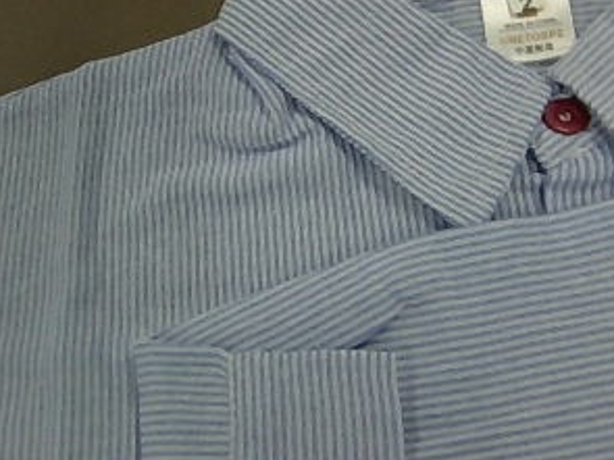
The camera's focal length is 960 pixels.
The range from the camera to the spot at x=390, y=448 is 25 cm.
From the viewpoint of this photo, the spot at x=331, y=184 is 28 cm away.
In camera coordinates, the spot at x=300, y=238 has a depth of 28 cm.
